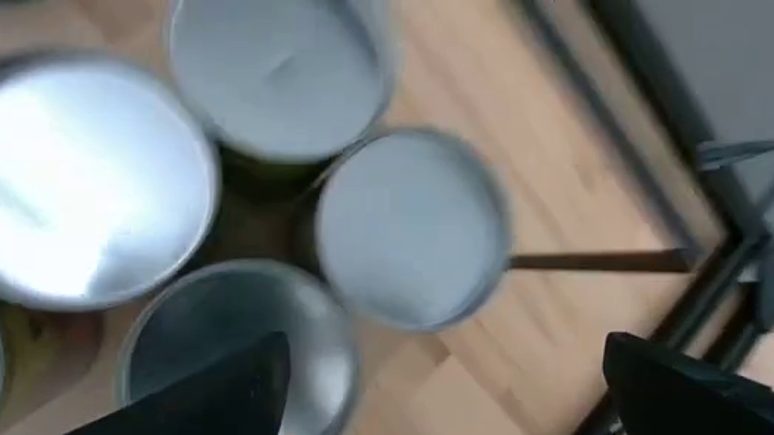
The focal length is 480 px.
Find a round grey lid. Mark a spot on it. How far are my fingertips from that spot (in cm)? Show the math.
Where the fingertips would meet: at (456, 349), depth ≈ 10.9 cm
Round grey lid: at (81, 168), depth ≈ 12.9 cm
Ahead = object depth − fingertip depth = 12.9 − 10.9 = 2.0 cm
Right of the fingertips ≈ -10.0 cm
Down from the fingertips ≈ -4.6 cm
Straight-line distance = √(ahead² + right² + down²) = √(2.0² + (-10.0)² + (-4.6)²) = 11.2 cm
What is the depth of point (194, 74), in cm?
13.6
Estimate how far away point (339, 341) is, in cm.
15.6
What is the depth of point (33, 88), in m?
0.125
